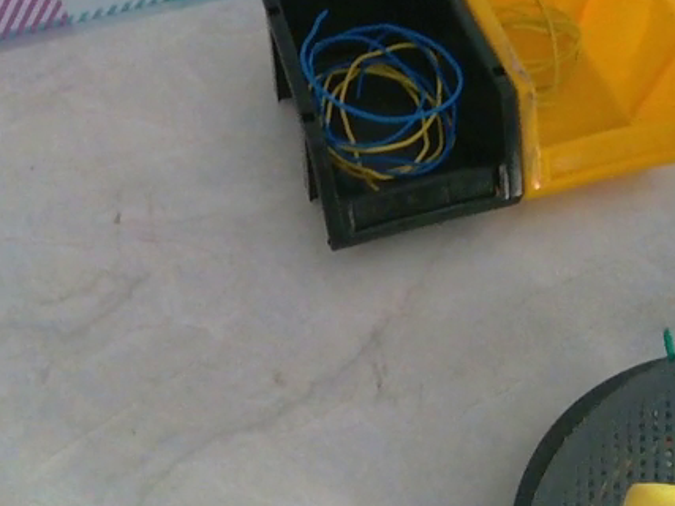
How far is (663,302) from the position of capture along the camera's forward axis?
380mm

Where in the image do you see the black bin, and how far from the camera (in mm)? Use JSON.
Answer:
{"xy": [421, 207], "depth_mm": 374}

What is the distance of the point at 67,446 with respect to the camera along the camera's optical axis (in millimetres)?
337

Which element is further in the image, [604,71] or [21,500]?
[604,71]

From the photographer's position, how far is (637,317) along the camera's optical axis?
0.376 m

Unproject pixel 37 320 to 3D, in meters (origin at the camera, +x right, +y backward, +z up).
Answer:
(-0.188, -0.375, -0.042)

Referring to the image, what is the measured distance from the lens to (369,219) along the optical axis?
1.209 feet

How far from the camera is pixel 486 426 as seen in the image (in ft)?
1.128

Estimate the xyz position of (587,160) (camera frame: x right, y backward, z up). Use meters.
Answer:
(0.150, -0.385, 0.055)

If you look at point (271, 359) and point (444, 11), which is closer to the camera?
point (271, 359)

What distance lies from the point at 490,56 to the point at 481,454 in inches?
8.90

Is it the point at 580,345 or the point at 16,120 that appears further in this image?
the point at 16,120

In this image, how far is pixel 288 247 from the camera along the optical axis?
400 millimetres

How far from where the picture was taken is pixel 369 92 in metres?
0.455

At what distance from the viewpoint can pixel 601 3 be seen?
0.450 meters

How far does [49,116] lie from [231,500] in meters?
0.313

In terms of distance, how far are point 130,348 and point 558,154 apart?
0.282 m

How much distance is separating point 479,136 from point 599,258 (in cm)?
10.7

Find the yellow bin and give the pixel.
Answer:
(634, 125)

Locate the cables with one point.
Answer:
[381, 94]
